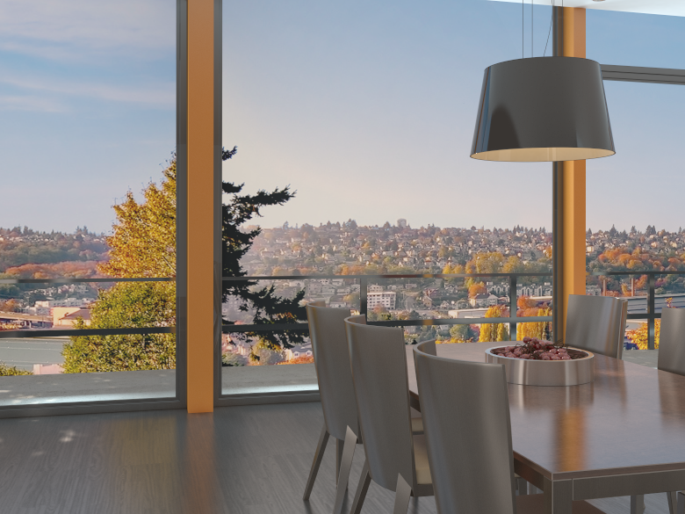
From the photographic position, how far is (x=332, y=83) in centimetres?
603

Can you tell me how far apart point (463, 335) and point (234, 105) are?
2.58 metres

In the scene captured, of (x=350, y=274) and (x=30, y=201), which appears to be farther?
(x=350, y=274)

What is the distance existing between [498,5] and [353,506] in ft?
15.2

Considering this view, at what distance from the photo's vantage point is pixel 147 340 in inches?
226

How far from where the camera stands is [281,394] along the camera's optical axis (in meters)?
5.99

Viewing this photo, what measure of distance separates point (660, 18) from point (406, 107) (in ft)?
8.24

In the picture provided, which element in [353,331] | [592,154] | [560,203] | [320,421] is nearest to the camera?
[353,331]

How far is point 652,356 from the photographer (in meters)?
6.81

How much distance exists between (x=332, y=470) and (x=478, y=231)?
2.76 metres

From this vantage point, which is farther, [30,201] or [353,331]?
[30,201]

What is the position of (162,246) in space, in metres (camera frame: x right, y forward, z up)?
(-1.32, 5.74, 0.08)

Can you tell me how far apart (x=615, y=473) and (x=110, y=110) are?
4663 millimetres

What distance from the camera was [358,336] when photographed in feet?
9.06

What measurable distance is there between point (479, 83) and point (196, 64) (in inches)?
90.9

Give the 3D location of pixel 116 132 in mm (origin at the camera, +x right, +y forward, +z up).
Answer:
(-1642, 5637, 906)

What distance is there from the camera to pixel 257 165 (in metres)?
5.90

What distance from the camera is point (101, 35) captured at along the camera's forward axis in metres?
5.59

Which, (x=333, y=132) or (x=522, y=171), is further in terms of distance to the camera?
(x=522, y=171)

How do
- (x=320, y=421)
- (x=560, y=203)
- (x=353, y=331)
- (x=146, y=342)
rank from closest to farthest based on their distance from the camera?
(x=353, y=331), (x=320, y=421), (x=146, y=342), (x=560, y=203)

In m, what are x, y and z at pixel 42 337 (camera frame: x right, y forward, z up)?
(-2.13, 5.56, -0.57)

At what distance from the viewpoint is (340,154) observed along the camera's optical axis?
606 cm

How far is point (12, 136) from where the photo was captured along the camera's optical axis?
547 cm
